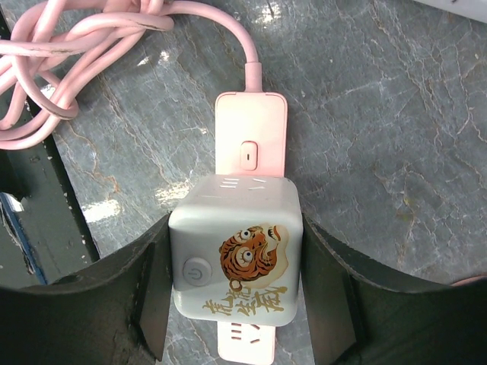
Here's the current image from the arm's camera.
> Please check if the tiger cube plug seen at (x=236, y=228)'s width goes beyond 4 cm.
yes
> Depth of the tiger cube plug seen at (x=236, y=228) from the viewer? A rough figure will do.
5 in
